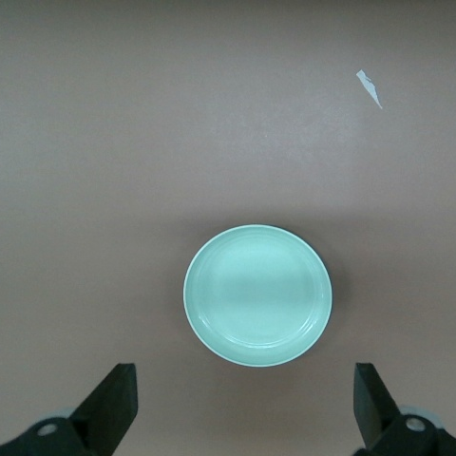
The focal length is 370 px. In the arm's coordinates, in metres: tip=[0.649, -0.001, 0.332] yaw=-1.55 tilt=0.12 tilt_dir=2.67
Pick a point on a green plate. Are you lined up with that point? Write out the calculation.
Green plate: at (257, 292)
Where the gripper would land: (276, 230)
Gap right in the image ≈ -0.028 m
Gap up in the image ≈ -0.089 m
Image right, in the arm's axes = (cos(yaw), sin(yaw)) = (cos(-1.55), sin(-1.55)) = (0.021, -1.000)
Image up, in the arm's axes = (-sin(yaw), cos(yaw)) = (1.000, 0.021)
Move = gap right × image right + gap up × image up = -0.028 × (0.021, -1.000) + (-0.089) × (1.000, 0.021) = (-0.090, 0.026) m
New position = tip + move = (0.649, -0.001) + (-0.090, 0.026) = (0.559, 0.025) m
Distance to move = √((-0.090)² + 0.026²) = 0.094 m
Lined up (within 0.02 m)? 0.094 ≥ 0.02, so no
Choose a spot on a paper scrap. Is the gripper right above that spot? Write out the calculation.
Paper scrap: at (365, 80)
Where the gripper would land: (276, 230)
Gap right in the image ≈ 0.115 m
Gap up in the image ≈ 0.188 m
Image right, in the arm's axes = (cos(yaw), sin(yaw)) = (cos(-1.55), sin(-1.55)) = (0.021, -1.000)
Image up, in the arm's axes = (-sin(yaw), cos(yaw)) = (1.000, 0.021)
Move = gap right × image right + gap up × image up = 0.115 × (0.021, -1.000) + 0.188 × (1.000, 0.021) = (0.190, -0.111) m
New position = tip + move = (0.649, -0.001) + (0.190, -0.111) = (0.839, -0.112) m
Distance to move = √(0.190² + (-0.111)²) = 0.220 m
Lined up (within 0.02 m)? 0.220 ≥ 0.02, so no
